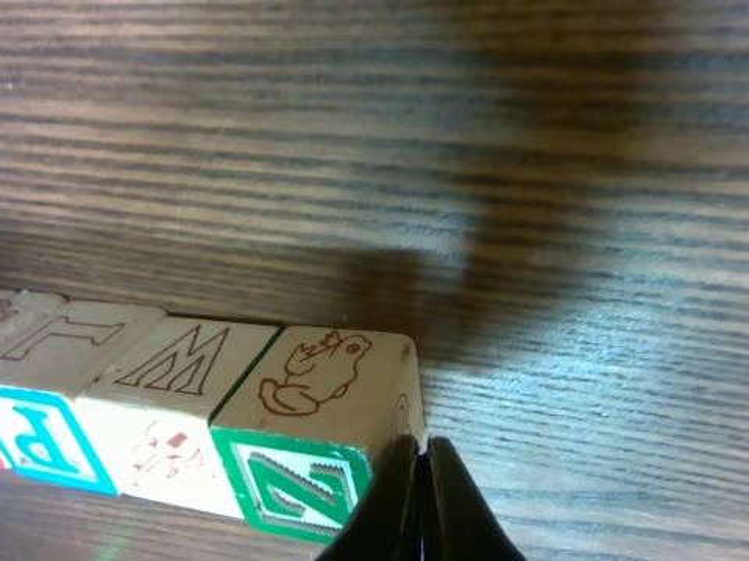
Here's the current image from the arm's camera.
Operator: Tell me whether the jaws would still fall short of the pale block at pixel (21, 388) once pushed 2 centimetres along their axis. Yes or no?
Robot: no
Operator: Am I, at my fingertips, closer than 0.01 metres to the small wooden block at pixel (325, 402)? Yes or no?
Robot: no
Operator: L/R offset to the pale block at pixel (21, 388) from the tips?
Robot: left by 0.078 metres
